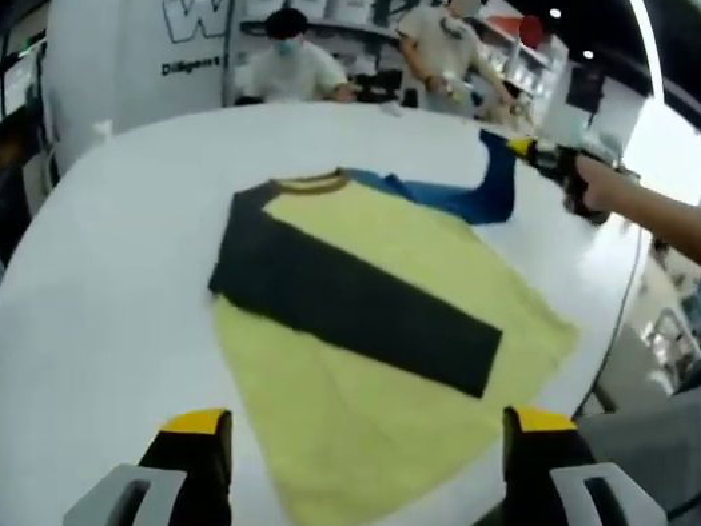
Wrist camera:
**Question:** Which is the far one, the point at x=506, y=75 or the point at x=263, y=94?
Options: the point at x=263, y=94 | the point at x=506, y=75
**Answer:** the point at x=506, y=75

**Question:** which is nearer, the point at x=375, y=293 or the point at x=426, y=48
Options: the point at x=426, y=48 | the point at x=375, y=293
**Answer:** the point at x=375, y=293

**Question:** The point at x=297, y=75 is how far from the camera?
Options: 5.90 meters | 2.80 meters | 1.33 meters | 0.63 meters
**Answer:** 1.33 meters

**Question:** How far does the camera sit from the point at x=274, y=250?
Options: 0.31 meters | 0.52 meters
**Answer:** 0.31 meters

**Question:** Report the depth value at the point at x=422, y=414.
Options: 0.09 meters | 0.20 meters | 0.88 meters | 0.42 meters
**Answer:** 0.20 meters

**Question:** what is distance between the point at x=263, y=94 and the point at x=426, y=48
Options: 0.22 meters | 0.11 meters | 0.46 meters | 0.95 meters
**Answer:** 0.95 meters

